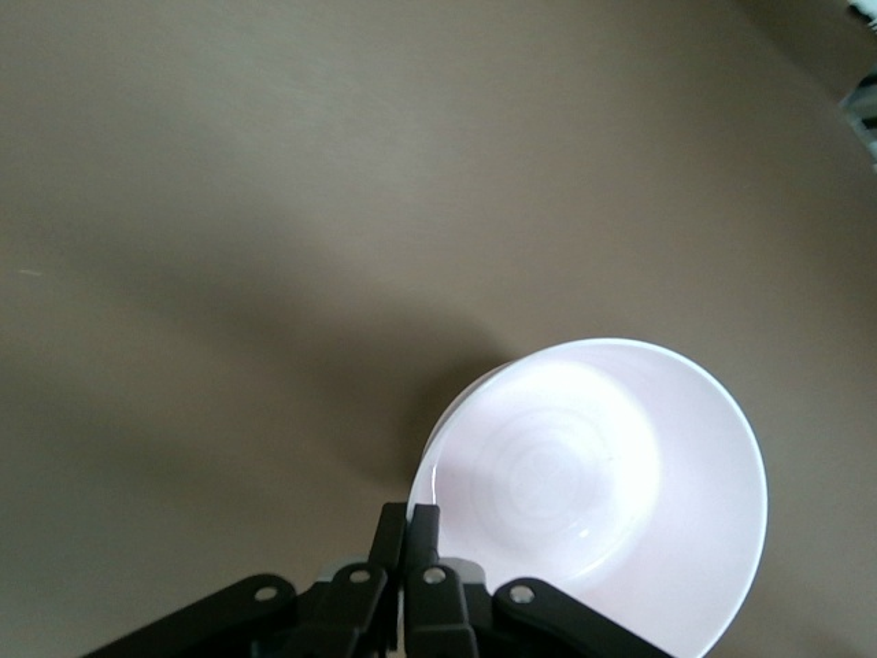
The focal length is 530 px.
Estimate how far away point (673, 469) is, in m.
0.187
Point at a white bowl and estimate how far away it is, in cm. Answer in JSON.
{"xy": [595, 469], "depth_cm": 19.8}
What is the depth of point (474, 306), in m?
0.325
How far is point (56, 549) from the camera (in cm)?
29.6
